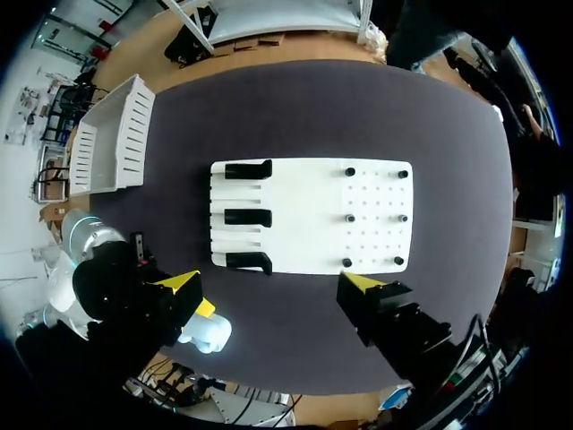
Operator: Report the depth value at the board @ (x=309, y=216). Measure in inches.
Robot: I'd estimate 9.7 inches.
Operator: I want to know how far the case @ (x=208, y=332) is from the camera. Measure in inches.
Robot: It's 4.3 inches away.
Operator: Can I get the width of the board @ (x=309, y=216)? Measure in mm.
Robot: Something like 159 millimetres.
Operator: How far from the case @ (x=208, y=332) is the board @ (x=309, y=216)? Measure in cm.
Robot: That's roughly 18.4 centimetres.
